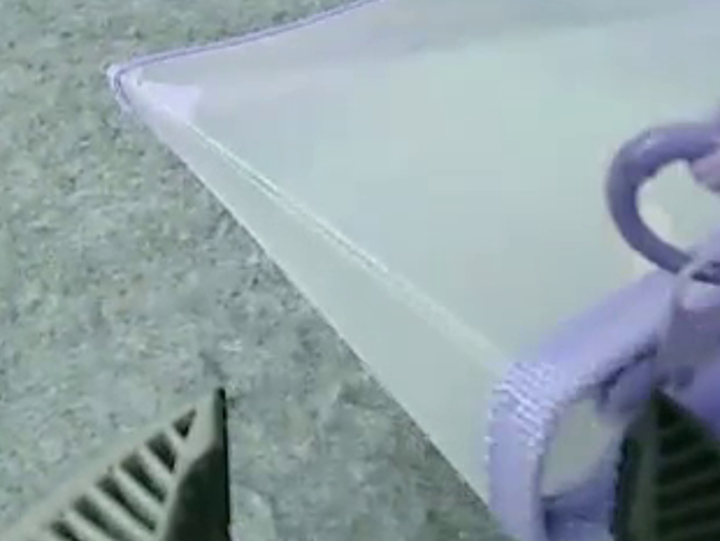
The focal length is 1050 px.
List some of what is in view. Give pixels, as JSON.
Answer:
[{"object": "pouch", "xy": [456, 170]}]

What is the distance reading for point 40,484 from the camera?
0.870 feet

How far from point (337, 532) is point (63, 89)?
177mm

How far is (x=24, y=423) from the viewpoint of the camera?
27.5cm

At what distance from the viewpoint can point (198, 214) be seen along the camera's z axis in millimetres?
304

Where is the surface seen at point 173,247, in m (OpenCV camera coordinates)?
(-0.054, -0.007, 0.299)

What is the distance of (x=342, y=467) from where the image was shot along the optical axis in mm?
258

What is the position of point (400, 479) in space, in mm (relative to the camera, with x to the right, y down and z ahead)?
(10, 50, 254)

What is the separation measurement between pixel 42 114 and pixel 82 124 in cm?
1.5

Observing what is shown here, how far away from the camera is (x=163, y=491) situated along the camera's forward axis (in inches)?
4.25

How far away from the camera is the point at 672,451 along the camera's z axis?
112mm

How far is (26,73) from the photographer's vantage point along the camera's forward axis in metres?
0.34

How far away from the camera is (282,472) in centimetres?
25.9

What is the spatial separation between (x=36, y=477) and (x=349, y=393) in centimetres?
8.3
